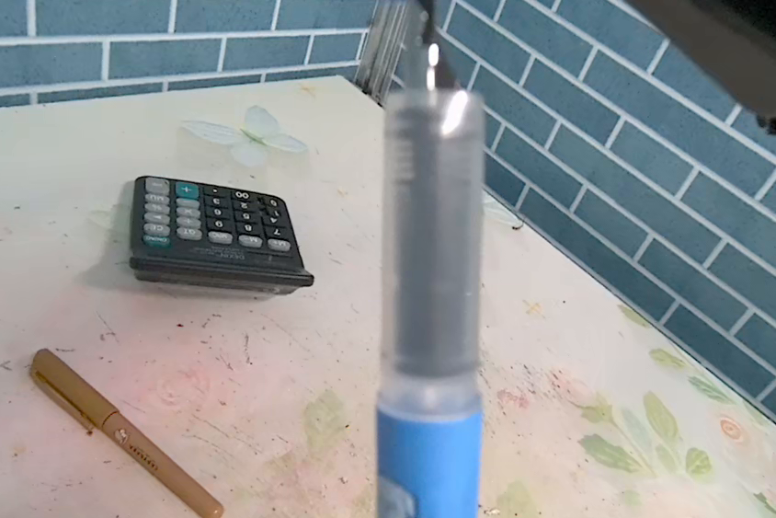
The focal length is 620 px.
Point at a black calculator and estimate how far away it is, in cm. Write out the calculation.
Location: (211, 234)
Endpoints: (129, 226), (298, 243)
Span in the image = sqrt((298 - 129)**2 + (243 - 226)**2) = 170 px
True span ~ 11.8 cm
Depth = focal length * true span / span in the image = 620 * 11.8 / 170 = 43.0 cm
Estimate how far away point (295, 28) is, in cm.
69.7
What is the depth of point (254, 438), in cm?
37.9
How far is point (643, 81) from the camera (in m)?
0.639
